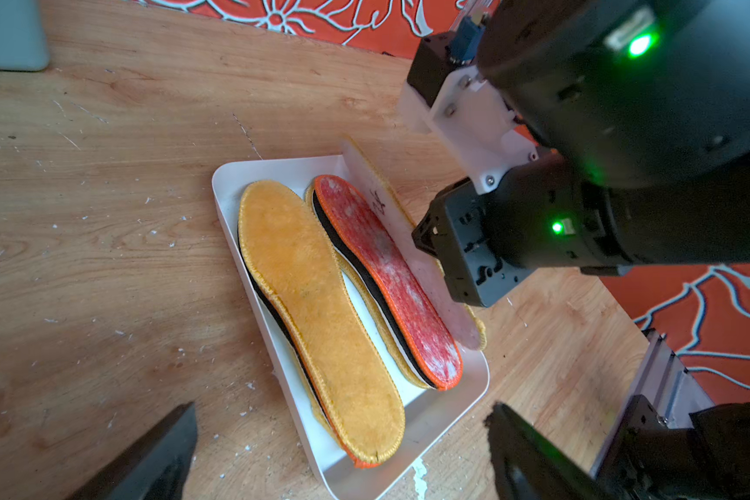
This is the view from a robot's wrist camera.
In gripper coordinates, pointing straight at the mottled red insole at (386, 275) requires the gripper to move down.
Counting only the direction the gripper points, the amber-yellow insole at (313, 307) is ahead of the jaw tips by 13 cm.
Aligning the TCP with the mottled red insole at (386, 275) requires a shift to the right.
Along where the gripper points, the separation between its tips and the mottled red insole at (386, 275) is 19 cm.
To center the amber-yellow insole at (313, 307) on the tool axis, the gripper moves 2 cm to the left and 5 cm down.
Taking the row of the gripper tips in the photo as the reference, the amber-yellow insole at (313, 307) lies above it.
